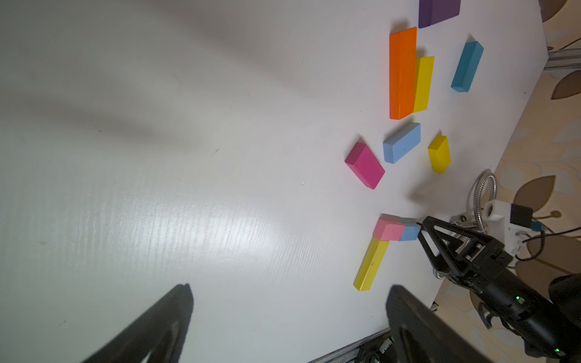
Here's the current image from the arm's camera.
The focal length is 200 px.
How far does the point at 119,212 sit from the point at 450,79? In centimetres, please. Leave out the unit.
43.7
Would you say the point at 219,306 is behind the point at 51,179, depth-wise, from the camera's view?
yes
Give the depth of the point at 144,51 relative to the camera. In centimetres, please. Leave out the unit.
12.8
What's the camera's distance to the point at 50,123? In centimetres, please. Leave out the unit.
11.7
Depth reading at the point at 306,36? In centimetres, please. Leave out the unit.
17.8
